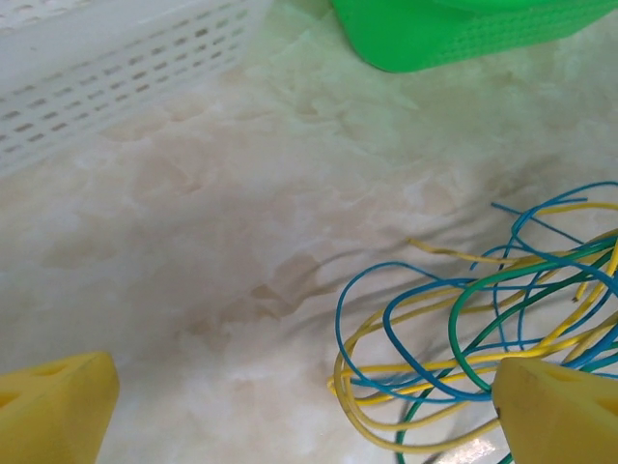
Which way, left or right, should the green basket @ (402,36) be dragged across the image to reach the white perforated plastic basket @ (119,41)?
left
Would a robot that picked up the green basket @ (402,36) and carried it to the white perforated plastic basket @ (119,41) need to move it farther from the camera or closer to the camera?
closer
